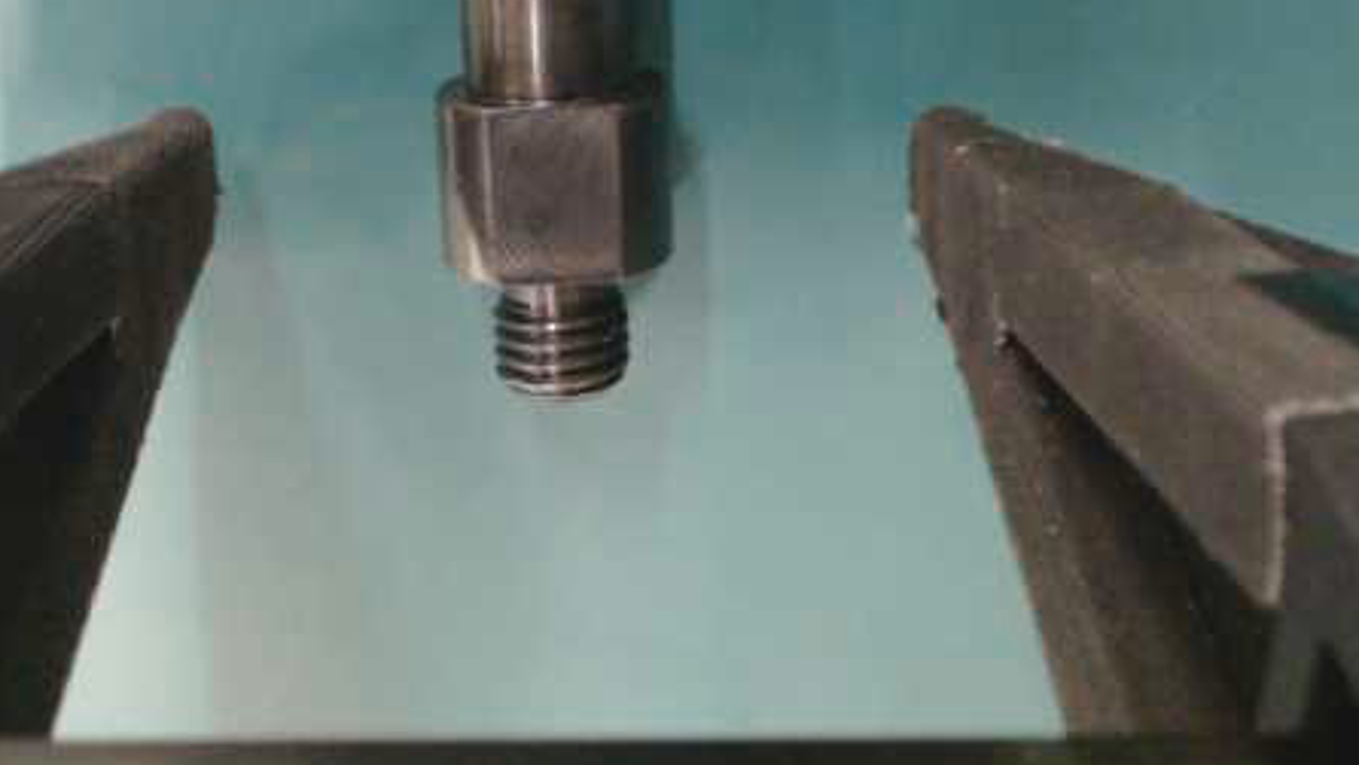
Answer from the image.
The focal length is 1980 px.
measured depth of the threaded shaft at (x=559, y=333) (millimetres): 169
the threaded shaft at (x=559, y=333) - width (millimetres): 11
